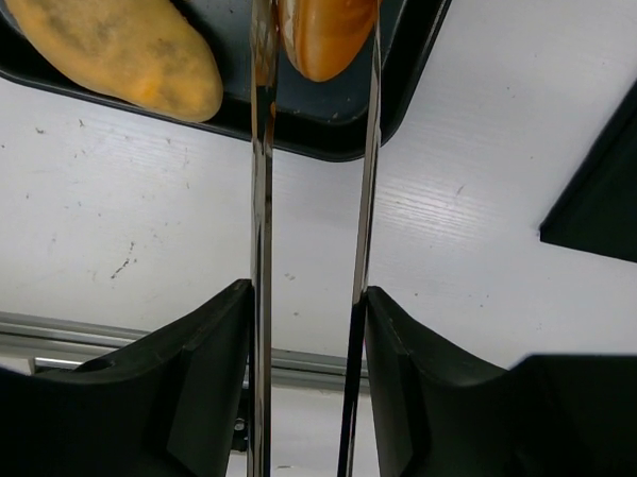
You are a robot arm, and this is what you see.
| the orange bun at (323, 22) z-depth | 18.6cm |
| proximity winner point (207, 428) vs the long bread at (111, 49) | point (207, 428) |
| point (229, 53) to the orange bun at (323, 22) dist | 7.2cm |
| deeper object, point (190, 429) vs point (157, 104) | point (157, 104) |
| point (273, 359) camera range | 38.2cm |
